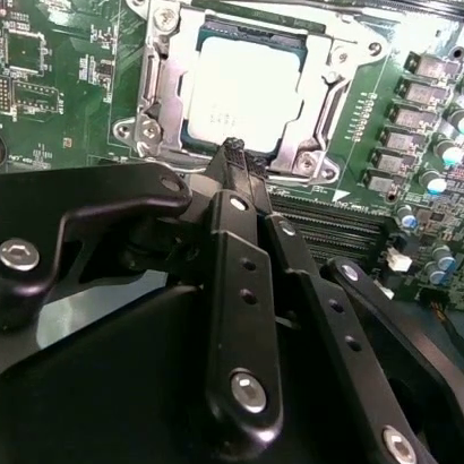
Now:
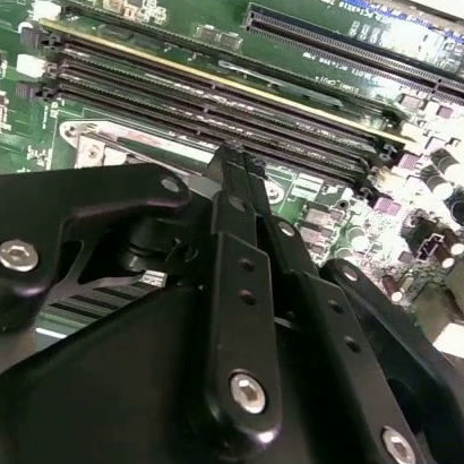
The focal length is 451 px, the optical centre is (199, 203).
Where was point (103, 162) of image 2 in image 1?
[178, 27]
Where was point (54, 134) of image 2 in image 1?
[120, 5]
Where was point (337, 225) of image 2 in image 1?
[451, 82]
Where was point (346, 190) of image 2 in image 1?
[463, 31]
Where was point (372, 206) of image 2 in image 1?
out of view
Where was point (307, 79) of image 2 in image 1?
out of view
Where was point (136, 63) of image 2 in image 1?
out of view
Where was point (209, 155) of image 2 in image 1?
[299, 7]
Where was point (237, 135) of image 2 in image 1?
out of view
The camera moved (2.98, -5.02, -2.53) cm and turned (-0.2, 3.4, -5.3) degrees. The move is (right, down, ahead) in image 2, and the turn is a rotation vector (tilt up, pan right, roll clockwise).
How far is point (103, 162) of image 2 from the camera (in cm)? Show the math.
Same point in image 1: (178, 27)
Lens distortion: small
With the camera's turn undone = (178, 27) rotated by (0.2, -3.4, 5.3) degrees = (168, 22)
Disparity in y = 22 - 162 = -140 px
Pixels from centre = 22 - 203 = -181 px
Depth = (focal length * move down - pixels from centre * move ahead) / disparity = (451 * (-5.02) - (-181) * (-2.53)) / (-140) = (-2264.02 - 457.93) / (-140) = -2721.95 / (-140) = 19.4 cm
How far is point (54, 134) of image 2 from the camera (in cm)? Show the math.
Same point in image 1: (120, 5)
Lens distortion: small
With the camera's turn undone = (120, 5) rotated by (0.2, -3.4, 5.3) degrees = (111, -7)
Disparity in y = -7 - 134 = -141 px
Pixels from centre = -7 - 203 = -210 px
Depth = (focal length * move down - pixels from centre * move ahead) / disparity = (451 * (-5.02) - (-210) * (-2.53)) / (-141) = (-2264.02 - 531.3) / (-141) = -2795.32 / (-141) = 19.8 cm
